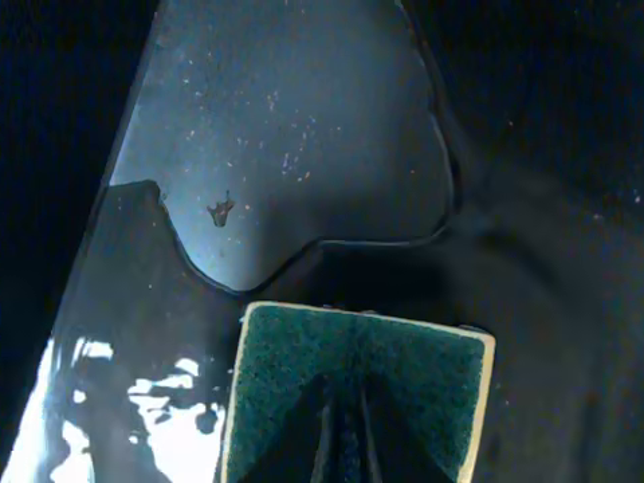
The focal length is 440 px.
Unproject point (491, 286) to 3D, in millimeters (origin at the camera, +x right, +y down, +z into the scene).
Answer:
(42, 11, 106)

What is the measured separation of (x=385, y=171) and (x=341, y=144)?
0.013 metres

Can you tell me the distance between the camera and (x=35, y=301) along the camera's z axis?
0.340ft

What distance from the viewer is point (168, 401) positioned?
4.35 inches

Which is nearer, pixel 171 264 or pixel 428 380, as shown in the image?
pixel 428 380

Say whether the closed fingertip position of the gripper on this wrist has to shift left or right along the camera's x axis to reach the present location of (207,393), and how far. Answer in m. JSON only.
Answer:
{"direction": "left", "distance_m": 0.033}

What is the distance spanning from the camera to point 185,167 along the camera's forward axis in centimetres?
10.9

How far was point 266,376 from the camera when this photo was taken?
0.092 metres

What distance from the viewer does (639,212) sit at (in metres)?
0.103

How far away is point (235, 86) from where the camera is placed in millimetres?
107

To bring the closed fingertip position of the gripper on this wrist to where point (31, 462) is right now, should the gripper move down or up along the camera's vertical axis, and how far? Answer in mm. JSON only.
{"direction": "down", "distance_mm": 21}

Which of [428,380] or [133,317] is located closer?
[428,380]

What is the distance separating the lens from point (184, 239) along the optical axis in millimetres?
109

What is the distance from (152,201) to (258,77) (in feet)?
0.131

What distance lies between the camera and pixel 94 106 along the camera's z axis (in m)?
0.100

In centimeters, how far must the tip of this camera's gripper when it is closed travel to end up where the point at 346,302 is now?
2.3

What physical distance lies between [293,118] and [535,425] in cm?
9.8

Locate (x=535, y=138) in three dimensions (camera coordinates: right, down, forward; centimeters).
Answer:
(5.3, -2.5, 10.4)

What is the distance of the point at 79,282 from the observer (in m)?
0.111

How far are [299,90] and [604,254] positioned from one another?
0.086m

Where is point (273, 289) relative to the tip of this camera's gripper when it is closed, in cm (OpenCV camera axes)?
(-1.7, -2.2, 1.3)

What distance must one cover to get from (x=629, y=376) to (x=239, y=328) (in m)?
0.099

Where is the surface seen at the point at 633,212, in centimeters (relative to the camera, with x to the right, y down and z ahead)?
(7.8, -0.7, 10.3)

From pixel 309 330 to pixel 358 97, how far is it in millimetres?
57
